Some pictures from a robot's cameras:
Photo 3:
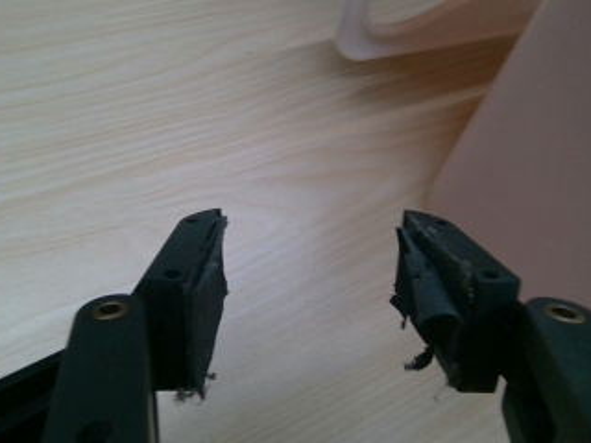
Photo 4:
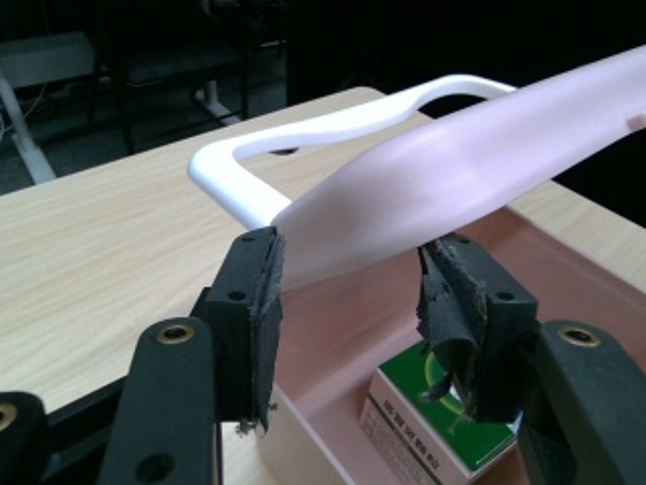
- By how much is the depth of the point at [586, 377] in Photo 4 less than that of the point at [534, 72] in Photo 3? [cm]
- 5.9 cm
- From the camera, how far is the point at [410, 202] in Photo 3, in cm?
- 19.5 cm
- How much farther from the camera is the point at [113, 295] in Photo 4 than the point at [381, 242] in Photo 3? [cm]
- 20.1 cm
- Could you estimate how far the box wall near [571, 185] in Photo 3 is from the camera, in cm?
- 11.9 cm
